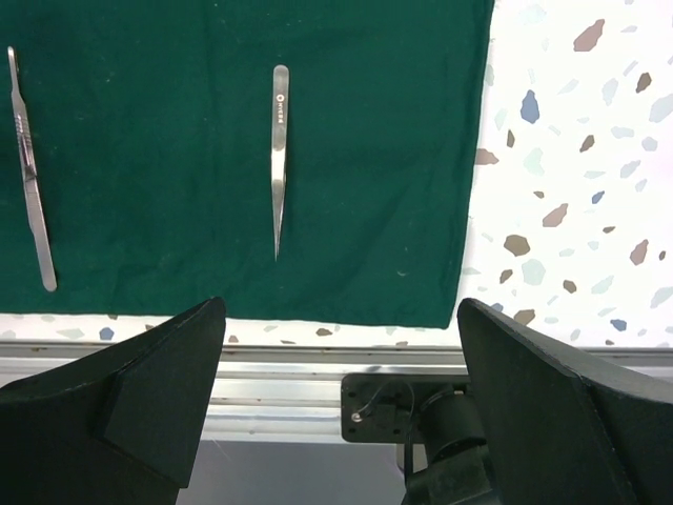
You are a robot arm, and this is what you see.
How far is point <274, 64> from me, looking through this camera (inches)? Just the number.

10.8

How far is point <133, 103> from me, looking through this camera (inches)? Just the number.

11.2

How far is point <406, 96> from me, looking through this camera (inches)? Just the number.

10.9

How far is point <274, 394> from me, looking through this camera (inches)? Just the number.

14.7

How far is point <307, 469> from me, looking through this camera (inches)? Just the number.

15.8

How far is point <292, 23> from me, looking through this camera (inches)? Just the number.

10.4

